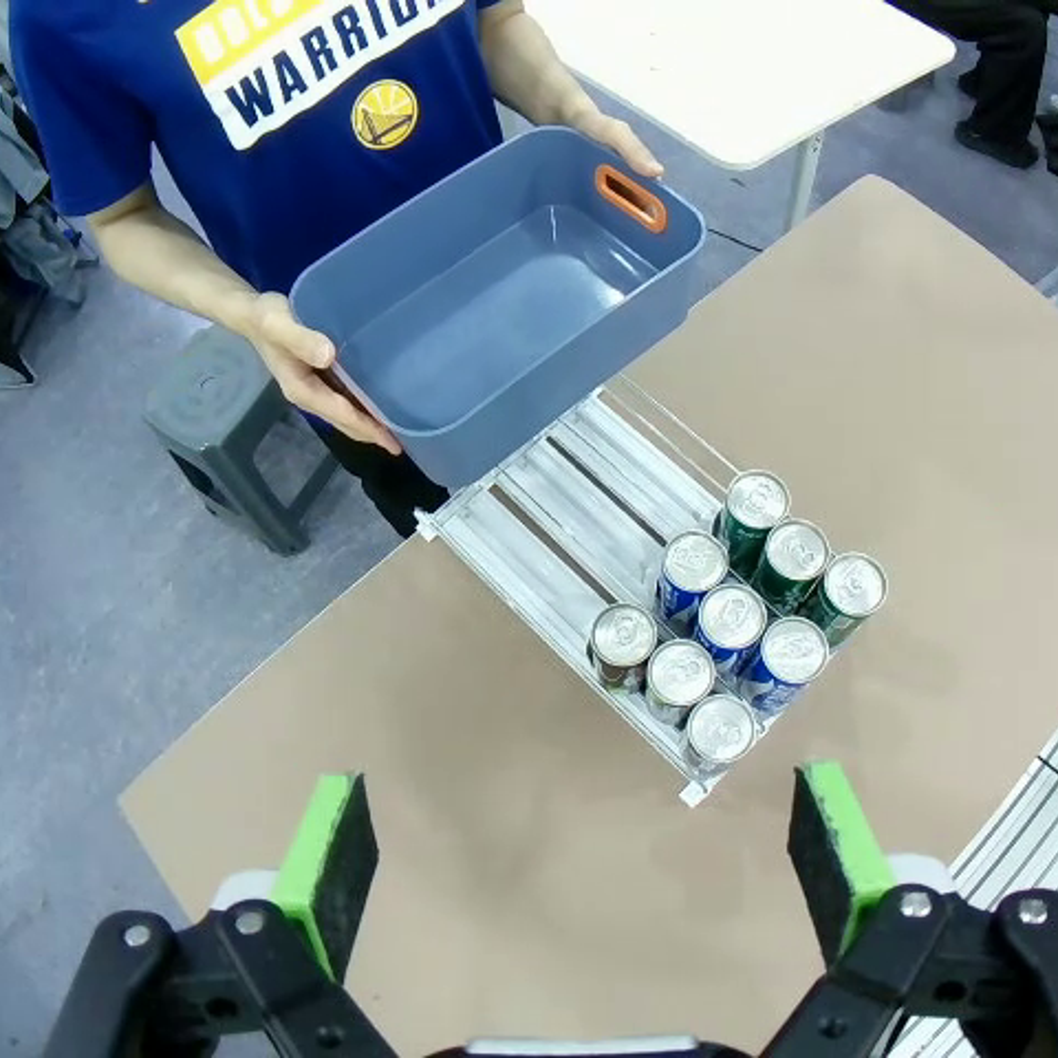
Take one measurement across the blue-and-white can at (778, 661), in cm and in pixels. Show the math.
Real span ~ 4.7 cm
Edge pixels: (760, 643), (804, 687)
Span in the image = sqrt((804 - 760)**2 + (687 - 643)**2) = 62 px
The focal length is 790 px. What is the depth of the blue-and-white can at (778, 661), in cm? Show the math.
Distance = focal length * real span / span in the image = 790 * 4.7 / 62 = 59.9 cm
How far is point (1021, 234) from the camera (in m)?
2.05
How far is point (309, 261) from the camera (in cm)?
67.9
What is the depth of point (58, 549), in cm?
178.5
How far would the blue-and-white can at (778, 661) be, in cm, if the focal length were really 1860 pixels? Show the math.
Distance = focal length * real span / span in the image = 1860 * 4.7 / 62 = 141.0 cm
